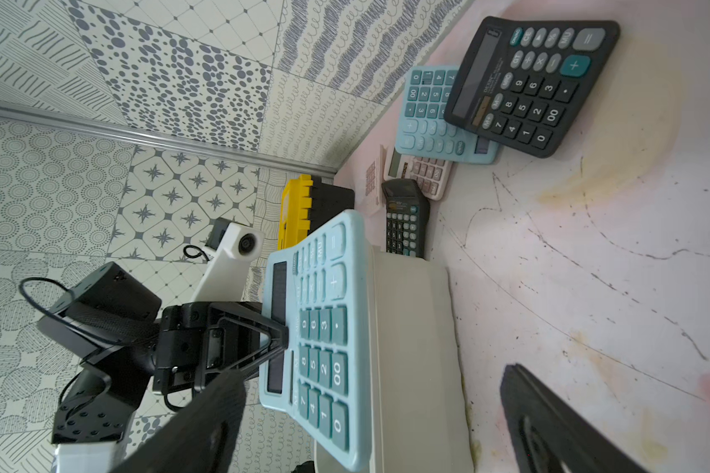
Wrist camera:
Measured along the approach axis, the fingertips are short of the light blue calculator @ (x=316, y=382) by 5 centimeters.
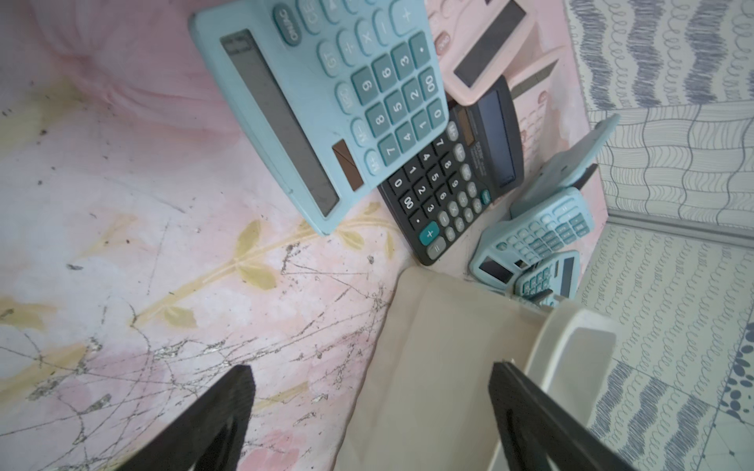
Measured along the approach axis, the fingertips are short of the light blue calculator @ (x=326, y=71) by 11 centimeters.
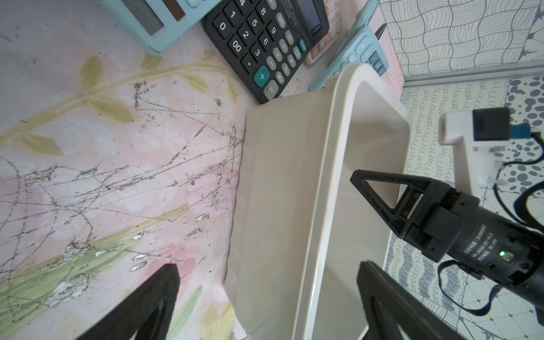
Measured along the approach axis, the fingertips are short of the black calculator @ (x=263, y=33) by 20 centimeters.
